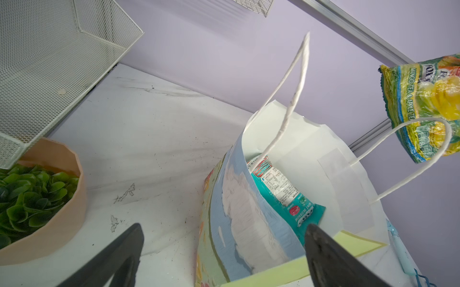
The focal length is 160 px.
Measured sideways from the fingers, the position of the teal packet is 11.6 centimetres to the right.
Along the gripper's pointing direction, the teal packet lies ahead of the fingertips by 12.2 centimetres.
